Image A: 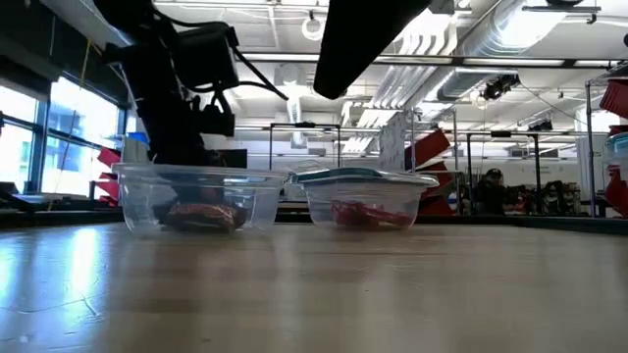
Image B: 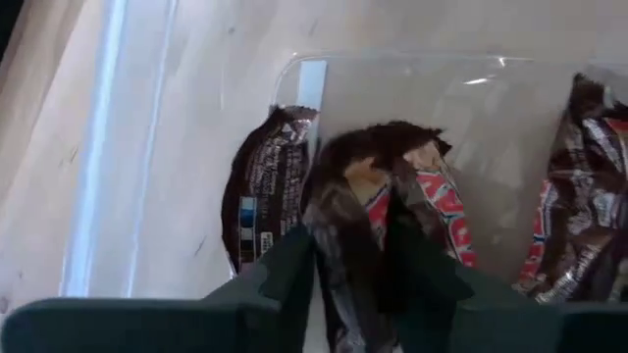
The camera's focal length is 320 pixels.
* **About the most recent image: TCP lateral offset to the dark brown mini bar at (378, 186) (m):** right 0.008
